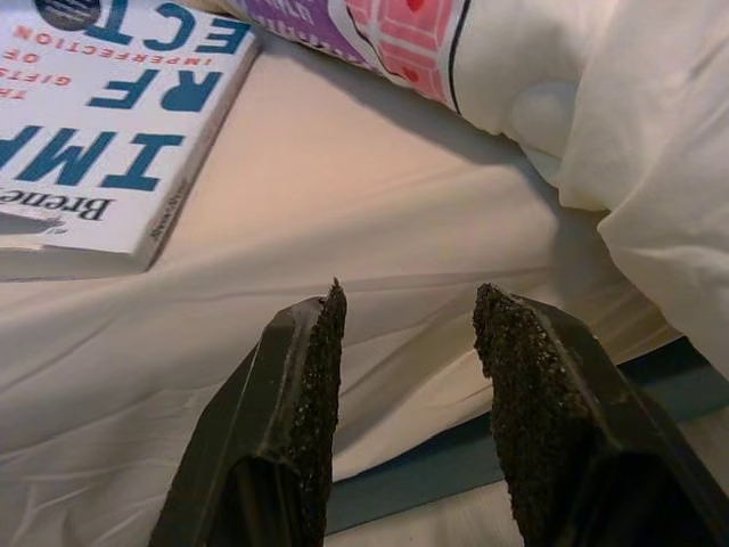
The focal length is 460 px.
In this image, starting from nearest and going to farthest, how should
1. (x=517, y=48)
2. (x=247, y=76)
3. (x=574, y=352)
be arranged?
(x=574, y=352), (x=517, y=48), (x=247, y=76)

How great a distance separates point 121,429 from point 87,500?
0.069 metres

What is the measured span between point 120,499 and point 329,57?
276mm

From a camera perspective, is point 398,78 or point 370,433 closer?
point 398,78

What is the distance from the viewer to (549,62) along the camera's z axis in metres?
0.156

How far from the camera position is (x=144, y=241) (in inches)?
7.51

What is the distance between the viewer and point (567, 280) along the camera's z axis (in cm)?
22.1

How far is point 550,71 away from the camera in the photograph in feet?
0.510

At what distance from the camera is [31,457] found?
224 millimetres

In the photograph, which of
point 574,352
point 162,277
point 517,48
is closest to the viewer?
point 574,352

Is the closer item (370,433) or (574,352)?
(574,352)

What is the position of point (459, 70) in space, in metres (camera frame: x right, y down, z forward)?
(0.035, -0.074, 0.172)

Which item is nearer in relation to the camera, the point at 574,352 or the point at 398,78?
the point at 574,352

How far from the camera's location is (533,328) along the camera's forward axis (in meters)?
0.079

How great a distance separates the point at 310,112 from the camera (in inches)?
9.02

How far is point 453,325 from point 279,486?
0.570 ft

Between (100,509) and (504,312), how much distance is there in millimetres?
278

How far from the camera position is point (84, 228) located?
7.59 inches

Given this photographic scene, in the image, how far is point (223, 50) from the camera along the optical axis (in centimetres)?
26.4

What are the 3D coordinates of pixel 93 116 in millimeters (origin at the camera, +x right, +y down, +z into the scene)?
(-134, -75, 228)

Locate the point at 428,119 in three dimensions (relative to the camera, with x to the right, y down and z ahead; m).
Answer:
(0.030, -0.070, 0.217)

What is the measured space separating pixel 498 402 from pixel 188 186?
0.170 m
